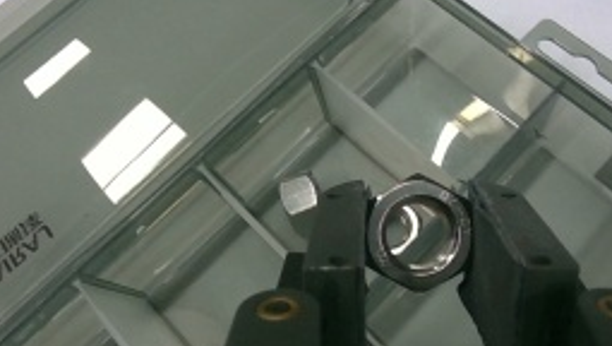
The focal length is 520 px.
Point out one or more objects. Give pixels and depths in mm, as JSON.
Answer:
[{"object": "small bolt", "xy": [301, 191], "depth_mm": 175}, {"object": "steel nut", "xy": [418, 234], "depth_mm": 88}, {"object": "lid", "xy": [92, 130], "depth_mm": 222}]

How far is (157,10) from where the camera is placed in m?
0.237

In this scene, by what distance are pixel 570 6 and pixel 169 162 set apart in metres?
0.172

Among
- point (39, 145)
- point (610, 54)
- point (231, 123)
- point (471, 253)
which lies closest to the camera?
point (471, 253)

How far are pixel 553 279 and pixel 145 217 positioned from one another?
130 millimetres

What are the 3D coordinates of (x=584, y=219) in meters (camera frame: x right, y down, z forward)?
(0.098, 0.016, 0.171)

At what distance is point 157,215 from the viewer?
166 mm

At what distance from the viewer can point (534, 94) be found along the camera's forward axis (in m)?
0.161

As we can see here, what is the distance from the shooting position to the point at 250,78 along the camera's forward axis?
0.215 meters

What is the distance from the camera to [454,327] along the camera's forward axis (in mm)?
168

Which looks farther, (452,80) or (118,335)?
(452,80)

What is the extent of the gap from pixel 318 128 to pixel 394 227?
0.386 ft

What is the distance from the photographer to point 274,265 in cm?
18.9

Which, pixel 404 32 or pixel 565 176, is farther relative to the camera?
pixel 404 32

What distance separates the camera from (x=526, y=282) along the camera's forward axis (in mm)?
60

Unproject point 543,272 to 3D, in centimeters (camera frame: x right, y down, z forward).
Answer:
(2.9, 1.2, 5.9)

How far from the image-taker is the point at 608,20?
197 mm

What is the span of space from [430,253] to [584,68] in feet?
0.443
